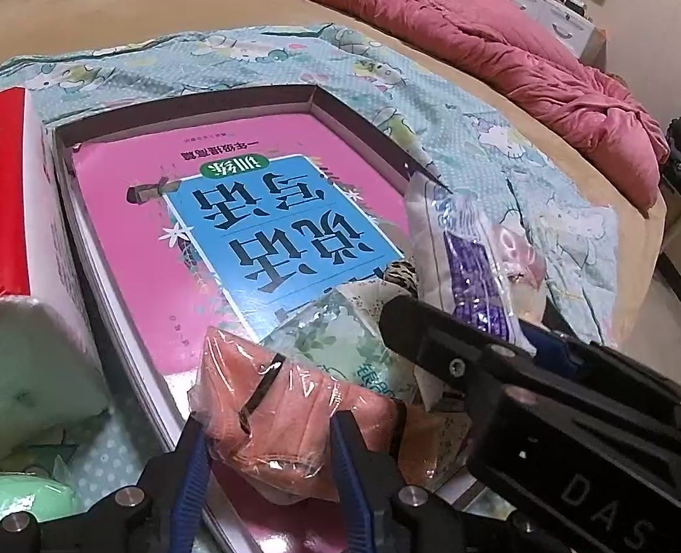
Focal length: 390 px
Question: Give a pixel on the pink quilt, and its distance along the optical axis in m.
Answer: <467, 24>, 0.63 metres

